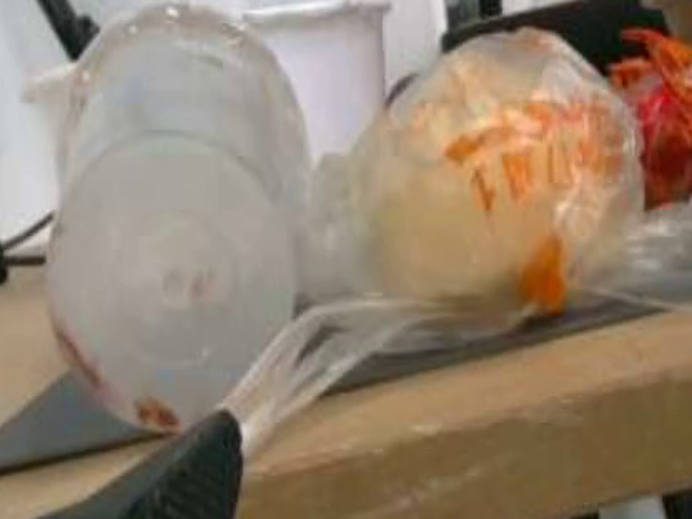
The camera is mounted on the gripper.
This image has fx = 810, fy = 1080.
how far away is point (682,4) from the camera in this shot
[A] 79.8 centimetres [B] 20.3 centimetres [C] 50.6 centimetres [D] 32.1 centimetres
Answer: [C] 50.6 centimetres
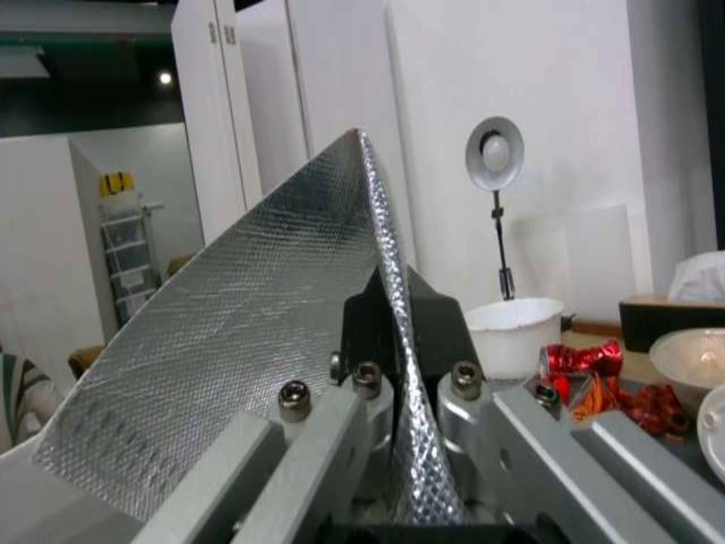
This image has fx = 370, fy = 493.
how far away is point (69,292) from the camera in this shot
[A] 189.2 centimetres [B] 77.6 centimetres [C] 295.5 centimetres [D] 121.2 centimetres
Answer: [C] 295.5 centimetres
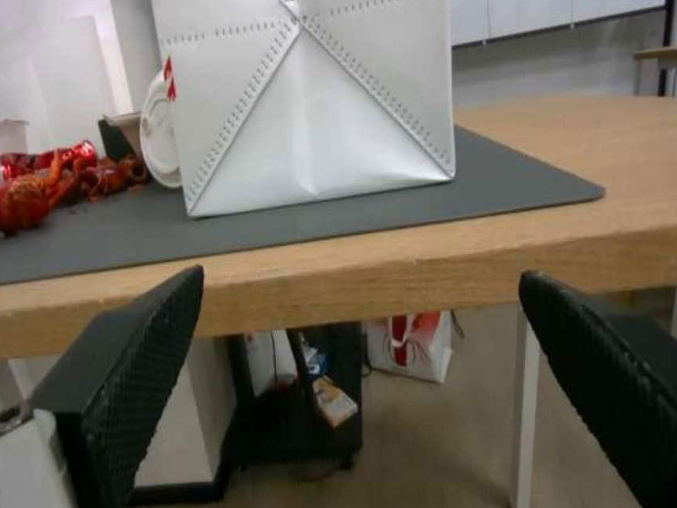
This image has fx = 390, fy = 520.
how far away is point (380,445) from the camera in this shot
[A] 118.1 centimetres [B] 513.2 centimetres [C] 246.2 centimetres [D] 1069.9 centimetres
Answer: [A] 118.1 centimetres
